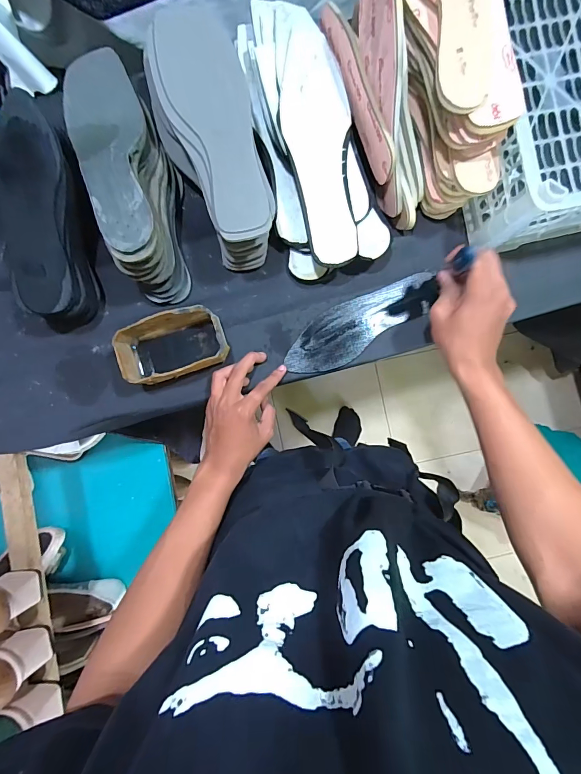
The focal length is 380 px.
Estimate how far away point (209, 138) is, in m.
0.410
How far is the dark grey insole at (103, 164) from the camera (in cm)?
41.6
